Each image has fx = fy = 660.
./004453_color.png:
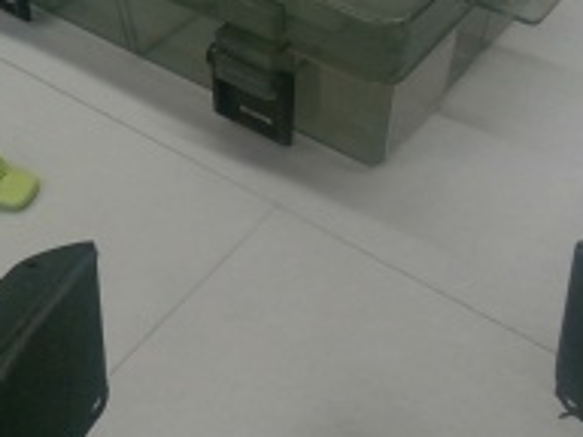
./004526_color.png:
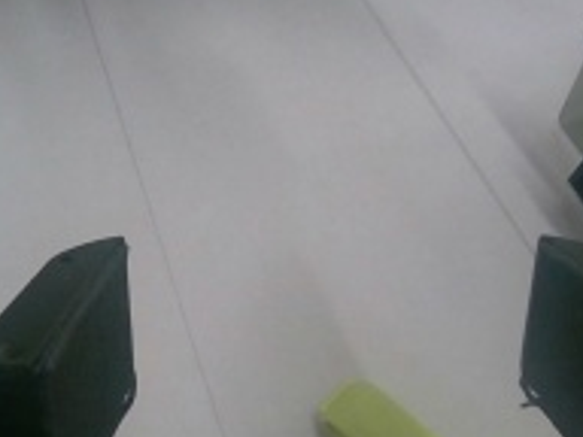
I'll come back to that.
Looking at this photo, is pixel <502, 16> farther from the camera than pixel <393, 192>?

Yes

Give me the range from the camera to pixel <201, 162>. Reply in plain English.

From the lens, pixel <201, 162> is about 193 millimetres away.

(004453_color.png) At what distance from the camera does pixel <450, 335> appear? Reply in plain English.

From the lens, pixel <450, 335> is about 158 millimetres away.

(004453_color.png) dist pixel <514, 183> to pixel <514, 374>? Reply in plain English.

The 3D distance between pixel <514, 183> and pixel <514, 374> comes to 61 millimetres.

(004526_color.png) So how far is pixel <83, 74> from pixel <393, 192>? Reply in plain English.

Taking depth into account, pixel <83, 74> and pixel <393, 192> are 106 millimetres apart.

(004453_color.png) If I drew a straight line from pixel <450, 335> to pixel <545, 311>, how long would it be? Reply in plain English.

Taking depth into account, pixel <450, 335> and pixel <545, 311> are 25 millimetres apart.

